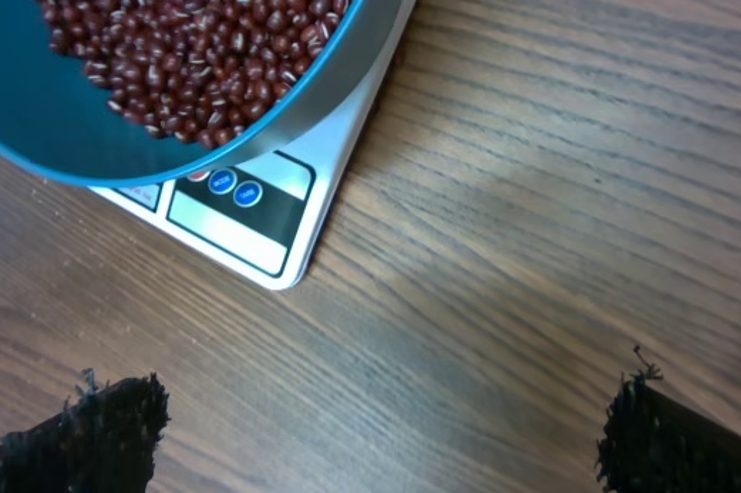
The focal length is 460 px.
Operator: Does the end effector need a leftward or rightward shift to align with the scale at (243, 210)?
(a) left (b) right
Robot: (a)
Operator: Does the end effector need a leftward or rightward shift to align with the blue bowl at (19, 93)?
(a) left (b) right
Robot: (a)
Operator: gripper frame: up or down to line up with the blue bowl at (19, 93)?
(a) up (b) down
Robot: (a)
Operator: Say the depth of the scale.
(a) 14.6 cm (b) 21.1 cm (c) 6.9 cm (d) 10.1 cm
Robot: (b)
